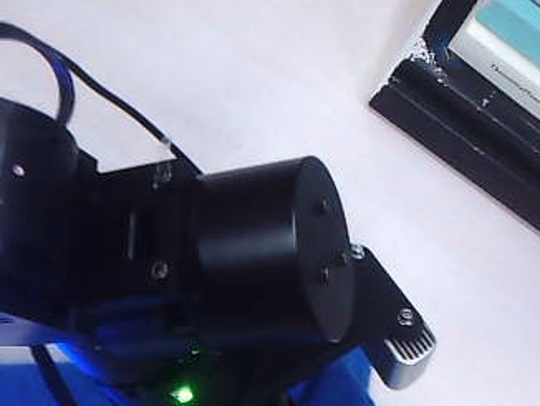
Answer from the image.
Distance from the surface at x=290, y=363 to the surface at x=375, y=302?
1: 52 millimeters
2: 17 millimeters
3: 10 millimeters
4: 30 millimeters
1
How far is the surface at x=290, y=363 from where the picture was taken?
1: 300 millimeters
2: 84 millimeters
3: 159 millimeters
1
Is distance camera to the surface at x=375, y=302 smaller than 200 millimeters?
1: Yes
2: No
2
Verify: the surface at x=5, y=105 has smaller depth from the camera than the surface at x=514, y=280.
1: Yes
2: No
1
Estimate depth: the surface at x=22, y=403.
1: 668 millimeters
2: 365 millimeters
2
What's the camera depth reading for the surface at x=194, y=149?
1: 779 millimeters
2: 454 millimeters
2
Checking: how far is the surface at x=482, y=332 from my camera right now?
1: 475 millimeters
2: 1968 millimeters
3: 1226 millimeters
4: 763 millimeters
1
